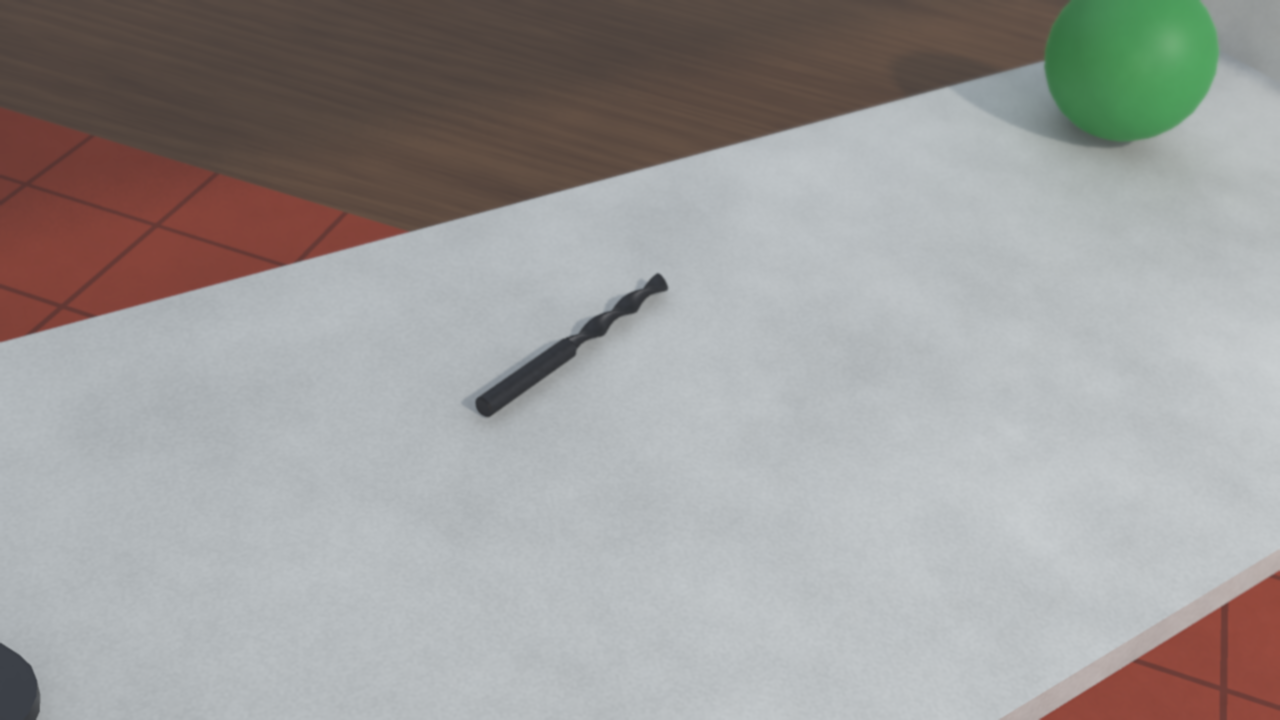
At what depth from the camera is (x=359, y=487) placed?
0.25 metres

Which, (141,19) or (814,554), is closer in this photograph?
(814,554)

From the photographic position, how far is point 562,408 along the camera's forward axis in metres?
0.27

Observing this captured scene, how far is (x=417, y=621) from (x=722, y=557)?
0.175ft

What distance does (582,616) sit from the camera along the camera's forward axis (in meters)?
0.23

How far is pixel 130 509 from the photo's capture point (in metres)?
0.24

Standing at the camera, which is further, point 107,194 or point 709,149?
point 709,149

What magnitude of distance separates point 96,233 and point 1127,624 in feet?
0.73

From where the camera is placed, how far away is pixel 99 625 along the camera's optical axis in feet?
0.72

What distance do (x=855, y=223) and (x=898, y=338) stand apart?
0.141ft

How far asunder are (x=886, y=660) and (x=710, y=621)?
0.096 feet

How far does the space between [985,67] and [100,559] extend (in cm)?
29.9

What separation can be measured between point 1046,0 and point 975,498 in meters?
0.26

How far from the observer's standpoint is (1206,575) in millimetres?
257

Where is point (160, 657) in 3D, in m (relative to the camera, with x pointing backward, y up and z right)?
(-0.216, -0.045, -0.072)

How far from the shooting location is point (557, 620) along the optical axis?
231 mm

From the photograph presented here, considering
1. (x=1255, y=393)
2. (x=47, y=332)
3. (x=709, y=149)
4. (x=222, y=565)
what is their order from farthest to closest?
(x=709, y=149) > (x=1255, y=393) > (x=47, y=332) > (x=222, y=565)

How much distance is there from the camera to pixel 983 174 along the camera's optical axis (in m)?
0.36

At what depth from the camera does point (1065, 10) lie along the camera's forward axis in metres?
0.37

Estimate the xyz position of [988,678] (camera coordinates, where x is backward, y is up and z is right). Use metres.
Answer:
(-0.233, -0.052, 0.056)

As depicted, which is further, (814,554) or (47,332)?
(47,332)

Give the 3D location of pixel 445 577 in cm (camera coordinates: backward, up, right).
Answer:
(-23.5, -3.6, -3.2)

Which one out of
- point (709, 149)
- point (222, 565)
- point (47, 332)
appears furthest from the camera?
point (709, 149)
